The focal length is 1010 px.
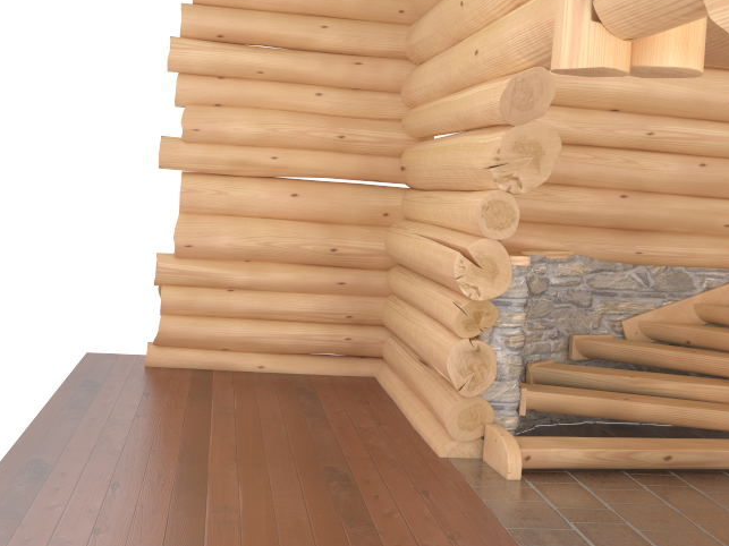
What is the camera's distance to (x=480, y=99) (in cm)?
700

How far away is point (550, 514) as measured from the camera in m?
6.25

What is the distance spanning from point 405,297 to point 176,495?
3.77 meters

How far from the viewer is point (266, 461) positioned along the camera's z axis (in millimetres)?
7006

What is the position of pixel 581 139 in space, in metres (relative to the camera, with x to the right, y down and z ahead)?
(1.87, -1.15, 8.61)

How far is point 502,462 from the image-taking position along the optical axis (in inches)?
277

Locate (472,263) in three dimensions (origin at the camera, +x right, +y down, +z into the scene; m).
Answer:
(0.78, -0.07, 7.27)

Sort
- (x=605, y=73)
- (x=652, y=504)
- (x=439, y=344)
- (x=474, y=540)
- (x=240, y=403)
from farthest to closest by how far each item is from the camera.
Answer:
(x=240, y=403), (x=439, y=344), (x=652, y=504), (x=474, y=540), (x=605, y=73)

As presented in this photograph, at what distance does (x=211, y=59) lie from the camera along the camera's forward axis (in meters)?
9.81

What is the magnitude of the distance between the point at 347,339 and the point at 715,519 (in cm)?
470

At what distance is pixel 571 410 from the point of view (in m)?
7.70

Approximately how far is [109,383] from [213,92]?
9.82 feet

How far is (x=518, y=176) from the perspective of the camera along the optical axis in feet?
23.0

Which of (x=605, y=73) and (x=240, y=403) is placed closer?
(x=605, y=73)

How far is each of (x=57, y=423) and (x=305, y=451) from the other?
1920 mm

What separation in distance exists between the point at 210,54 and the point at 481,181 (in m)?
3.70

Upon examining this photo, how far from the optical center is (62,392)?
8.72 m

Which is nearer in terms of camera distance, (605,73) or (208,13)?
(605,73)

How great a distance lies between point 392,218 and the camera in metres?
10.3

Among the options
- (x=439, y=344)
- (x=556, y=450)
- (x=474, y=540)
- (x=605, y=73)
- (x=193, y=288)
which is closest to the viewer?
(x=605, y=73)

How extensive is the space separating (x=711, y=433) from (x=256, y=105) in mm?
5283

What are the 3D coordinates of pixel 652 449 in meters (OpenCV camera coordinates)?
(2.07, 1.27, 7.29)

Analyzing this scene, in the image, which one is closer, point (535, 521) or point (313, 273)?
point (535, 521)
